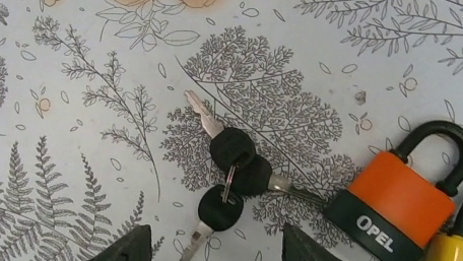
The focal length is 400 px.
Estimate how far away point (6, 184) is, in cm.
24.6
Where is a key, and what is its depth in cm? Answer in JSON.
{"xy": [217, 216], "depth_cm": 21.0}
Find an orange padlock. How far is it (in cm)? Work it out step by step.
Location: (392, 211)
Edge pixels: (362, 246), (457, 125)
Span in the image = √((457 − 362)² + (246 − 125)²) = 154 px
True span ≈ 7.2 cm
Distance = focal length × true span ÷ span in the image = 400 × 7.2 ÷ 154 = 18.7 cm
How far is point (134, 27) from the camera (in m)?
0.225
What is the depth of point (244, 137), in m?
0.205
